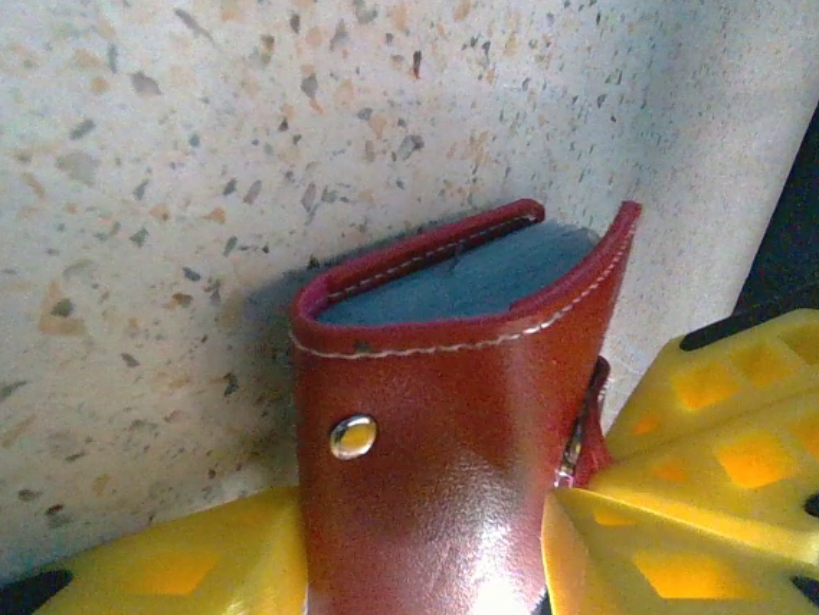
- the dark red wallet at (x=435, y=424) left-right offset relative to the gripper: right: 0.1 cm
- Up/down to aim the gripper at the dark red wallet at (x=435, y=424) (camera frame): up
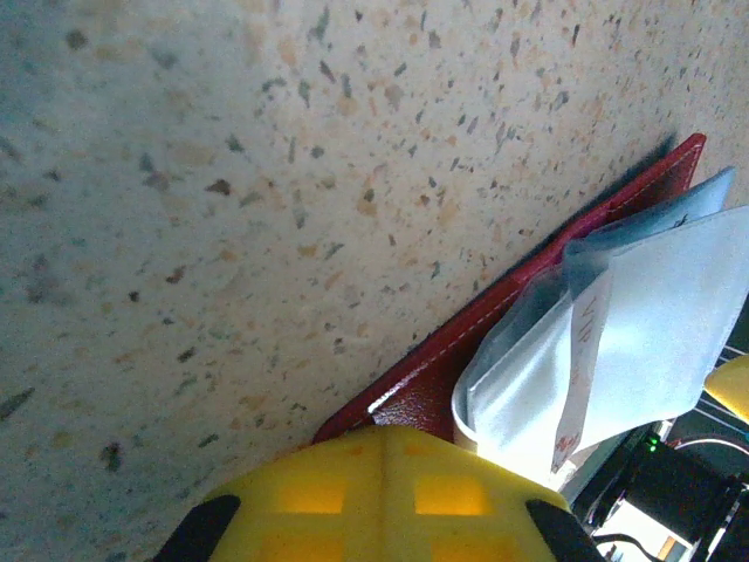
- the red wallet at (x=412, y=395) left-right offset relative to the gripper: right: 0.6 cm
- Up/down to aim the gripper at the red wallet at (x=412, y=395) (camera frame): up
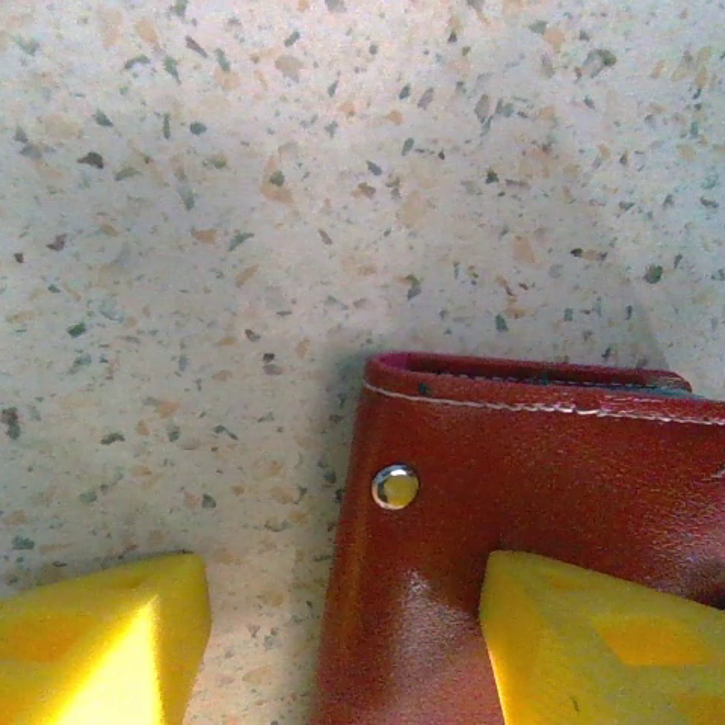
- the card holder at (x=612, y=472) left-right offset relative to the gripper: right: 4.0 cm
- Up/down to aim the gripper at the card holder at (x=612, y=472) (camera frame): up
